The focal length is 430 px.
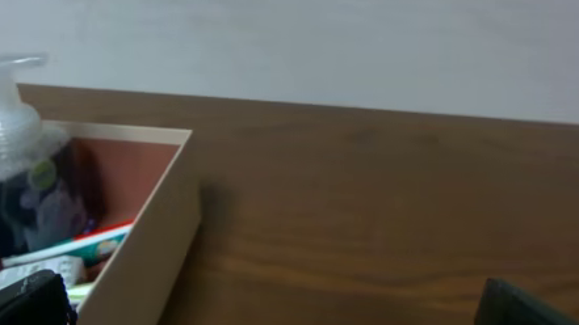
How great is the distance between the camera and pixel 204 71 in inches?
24.08

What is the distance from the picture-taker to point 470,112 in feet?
1.913

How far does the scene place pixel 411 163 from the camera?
48.7 centimetres

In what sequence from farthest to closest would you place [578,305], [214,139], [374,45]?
[374,45] > [214,139] > [578,305]

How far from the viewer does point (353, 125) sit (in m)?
0.562

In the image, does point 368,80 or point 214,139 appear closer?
point 214,139

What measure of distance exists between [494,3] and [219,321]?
465mm

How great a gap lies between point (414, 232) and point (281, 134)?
21.6 centimetres

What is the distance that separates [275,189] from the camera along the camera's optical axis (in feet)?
1.419

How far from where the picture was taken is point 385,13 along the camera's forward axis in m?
0.531

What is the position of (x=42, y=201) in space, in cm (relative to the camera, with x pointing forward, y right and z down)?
(29.4, -17.6, 2.8)

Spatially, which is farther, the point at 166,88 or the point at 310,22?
the point at 166,88

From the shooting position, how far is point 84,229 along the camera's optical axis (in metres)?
0.343

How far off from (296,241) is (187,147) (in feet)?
0.409

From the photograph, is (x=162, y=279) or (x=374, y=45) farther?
(x=374, y=45)

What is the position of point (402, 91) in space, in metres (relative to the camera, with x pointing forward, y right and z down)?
(0.582, 0.152, -0.097)

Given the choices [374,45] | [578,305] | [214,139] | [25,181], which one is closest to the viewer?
[25,181]

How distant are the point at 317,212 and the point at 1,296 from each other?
0.334m

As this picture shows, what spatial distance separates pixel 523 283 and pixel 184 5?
49.9 cm

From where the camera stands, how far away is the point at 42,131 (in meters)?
0.292

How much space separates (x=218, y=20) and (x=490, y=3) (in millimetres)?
337

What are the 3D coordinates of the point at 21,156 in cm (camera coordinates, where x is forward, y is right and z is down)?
(27.7, -18.1, -0.4)

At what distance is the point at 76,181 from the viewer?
32.8cm
